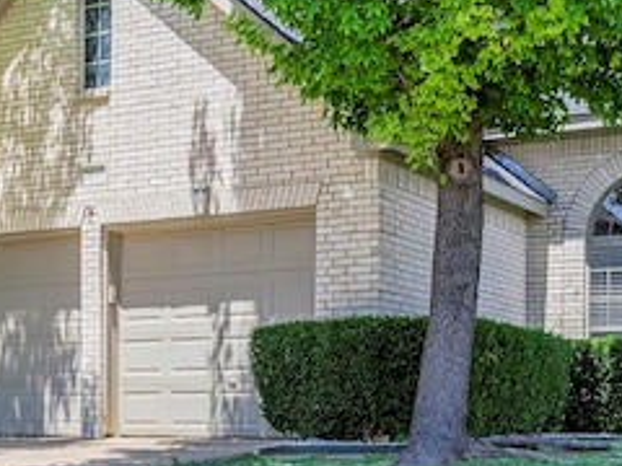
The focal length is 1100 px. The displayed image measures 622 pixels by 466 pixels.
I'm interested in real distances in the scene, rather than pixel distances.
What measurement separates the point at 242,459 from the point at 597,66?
4030 millimetres

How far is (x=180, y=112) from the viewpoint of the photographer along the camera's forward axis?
1189 cm

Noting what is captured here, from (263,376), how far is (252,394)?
120 centimetres

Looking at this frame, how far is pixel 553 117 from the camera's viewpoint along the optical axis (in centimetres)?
876

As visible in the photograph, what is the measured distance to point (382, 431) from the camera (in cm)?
994

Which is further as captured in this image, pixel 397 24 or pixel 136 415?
pixel 136 415

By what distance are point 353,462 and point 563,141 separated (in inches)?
288

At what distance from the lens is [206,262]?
11.9 meters

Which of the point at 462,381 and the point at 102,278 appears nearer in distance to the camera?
the point at 462,381

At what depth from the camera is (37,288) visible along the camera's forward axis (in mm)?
13007

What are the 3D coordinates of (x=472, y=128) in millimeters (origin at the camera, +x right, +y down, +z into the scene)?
(1198, -769, 8092)

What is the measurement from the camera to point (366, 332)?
32.3 ft

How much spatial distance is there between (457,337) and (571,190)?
22.2 feet

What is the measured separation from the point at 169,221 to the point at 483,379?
13.1 ft

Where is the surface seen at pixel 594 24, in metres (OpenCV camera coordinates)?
(1.89, -1.39, 7.30)

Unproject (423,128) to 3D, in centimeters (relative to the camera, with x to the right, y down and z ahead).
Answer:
(75, -69, 729)

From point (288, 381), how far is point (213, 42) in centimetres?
384

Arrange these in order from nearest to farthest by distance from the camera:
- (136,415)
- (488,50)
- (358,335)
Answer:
(488,50) → (358,335) → (136,415)

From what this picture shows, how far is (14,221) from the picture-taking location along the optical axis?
12816 millimetres

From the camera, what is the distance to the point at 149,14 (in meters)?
12.2

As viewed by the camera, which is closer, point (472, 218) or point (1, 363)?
point (472, 218)

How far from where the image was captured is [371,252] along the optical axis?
34.7ft

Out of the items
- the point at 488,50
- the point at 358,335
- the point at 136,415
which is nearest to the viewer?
the point at 488,50
